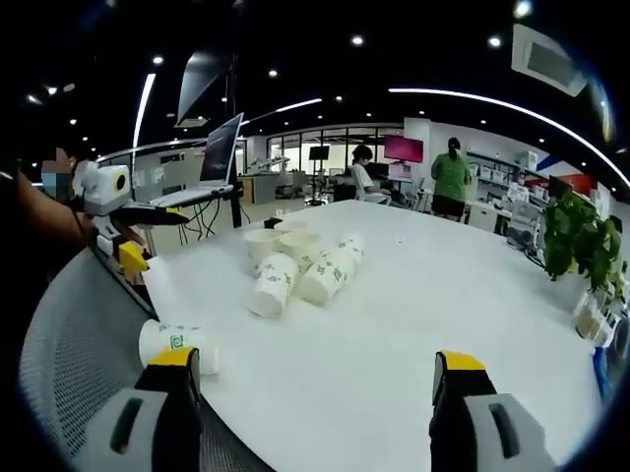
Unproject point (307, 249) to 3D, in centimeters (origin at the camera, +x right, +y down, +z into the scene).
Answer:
(-1.4, 0.9, 33.2)

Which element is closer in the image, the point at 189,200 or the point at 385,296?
the point at 385,296

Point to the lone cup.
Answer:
[177, 345]

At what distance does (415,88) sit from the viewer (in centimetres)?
232.7

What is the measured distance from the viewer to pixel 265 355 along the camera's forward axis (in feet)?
0.675

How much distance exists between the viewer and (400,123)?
12.415ft

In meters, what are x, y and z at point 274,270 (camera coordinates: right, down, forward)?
(-0.058, 0.038, 0.280)

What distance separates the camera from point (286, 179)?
4130 mm

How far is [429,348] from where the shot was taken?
0.204 m

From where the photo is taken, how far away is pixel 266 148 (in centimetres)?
457.2

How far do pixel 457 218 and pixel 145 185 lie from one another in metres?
5.245

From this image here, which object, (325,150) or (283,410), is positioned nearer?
(283,410)

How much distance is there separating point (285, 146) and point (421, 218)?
471.6 cm

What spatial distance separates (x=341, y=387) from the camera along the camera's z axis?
17.1 centimetres

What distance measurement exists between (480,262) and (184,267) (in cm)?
65.8

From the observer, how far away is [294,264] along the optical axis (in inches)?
12.61

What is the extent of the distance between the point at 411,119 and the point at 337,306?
14.960 feet

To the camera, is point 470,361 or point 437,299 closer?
point 470,361
